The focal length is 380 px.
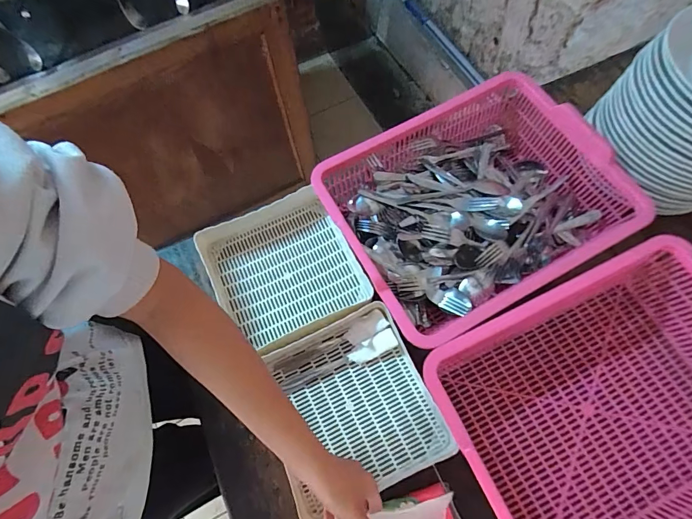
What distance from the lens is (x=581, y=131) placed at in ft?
1.840

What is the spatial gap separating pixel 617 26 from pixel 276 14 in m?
0.855

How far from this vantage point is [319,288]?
601 mm

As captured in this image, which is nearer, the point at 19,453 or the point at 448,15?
the point at 19,453

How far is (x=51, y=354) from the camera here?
0.817 ft

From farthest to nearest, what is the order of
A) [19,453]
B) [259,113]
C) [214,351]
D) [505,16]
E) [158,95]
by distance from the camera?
1. [505,16]
2. [259,113]
3. [158,95]
4. [214,351]
5. [19,453]

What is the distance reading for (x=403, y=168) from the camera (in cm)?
62.4

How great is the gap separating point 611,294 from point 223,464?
2.038ft

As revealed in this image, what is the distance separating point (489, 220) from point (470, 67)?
1204 millimetres

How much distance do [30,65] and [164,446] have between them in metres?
0.689

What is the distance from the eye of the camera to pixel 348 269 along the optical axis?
60.4 cm

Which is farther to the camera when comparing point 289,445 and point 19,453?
point 289,445

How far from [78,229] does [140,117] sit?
739 mm

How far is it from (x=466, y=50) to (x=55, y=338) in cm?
169.5

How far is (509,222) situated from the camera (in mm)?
559

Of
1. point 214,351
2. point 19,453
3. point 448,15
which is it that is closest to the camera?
point 19,453

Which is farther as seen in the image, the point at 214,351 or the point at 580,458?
the point at 580,458

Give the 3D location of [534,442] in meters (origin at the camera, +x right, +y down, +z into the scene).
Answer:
(0.255, 0.247, 0.506)

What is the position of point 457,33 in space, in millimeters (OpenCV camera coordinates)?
(448, -906, 1500)

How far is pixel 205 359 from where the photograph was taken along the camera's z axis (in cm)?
33.7

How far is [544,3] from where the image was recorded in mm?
1122

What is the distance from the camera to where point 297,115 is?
1.046 meters

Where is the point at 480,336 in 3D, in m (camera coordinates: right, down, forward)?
(0.165, 0.095, 0.461)
